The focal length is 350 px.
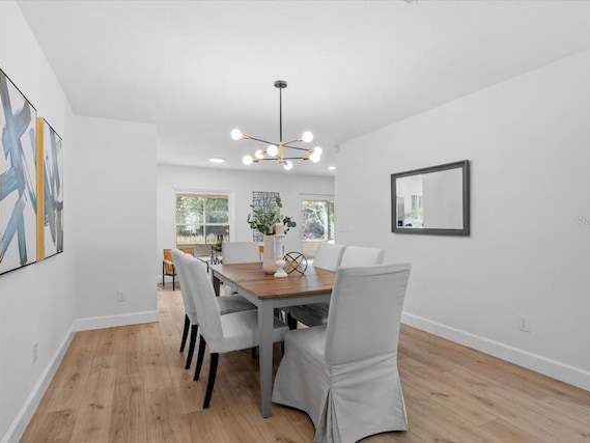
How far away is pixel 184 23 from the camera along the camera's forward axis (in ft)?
6.98

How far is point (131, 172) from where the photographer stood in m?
4.07

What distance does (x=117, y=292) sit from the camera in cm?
400

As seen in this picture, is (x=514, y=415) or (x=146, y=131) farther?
(x=146, y=131)

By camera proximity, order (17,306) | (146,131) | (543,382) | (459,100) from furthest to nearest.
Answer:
(146,131), (459,100), (543,382), (17,306)

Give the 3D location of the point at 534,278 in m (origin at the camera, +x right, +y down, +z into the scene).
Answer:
(1.90, 0.45, 2.77)

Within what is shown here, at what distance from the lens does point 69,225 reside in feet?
11.7

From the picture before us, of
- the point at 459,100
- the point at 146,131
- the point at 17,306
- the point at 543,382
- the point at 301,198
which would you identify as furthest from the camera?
the point at 301,198

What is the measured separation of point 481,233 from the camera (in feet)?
10.4

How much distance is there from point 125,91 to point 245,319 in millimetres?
2317

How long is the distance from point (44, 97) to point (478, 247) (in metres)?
3.71

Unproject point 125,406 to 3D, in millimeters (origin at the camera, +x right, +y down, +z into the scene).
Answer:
(-1084, 1184, 2253)

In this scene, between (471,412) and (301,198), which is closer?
(471,412)

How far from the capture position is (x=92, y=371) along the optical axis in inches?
109

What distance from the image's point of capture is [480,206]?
3184 millimetres

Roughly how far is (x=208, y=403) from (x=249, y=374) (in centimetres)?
55

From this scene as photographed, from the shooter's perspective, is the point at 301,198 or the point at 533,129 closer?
the point at 533,129

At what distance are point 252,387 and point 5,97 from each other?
7.31 ft

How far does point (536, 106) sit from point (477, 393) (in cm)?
221

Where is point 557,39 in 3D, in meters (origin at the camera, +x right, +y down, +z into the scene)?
(1.74, -1.20, 2.31)

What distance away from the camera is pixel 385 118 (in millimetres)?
4003

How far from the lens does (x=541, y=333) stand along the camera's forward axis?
107 inches

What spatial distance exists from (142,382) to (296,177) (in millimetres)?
6222
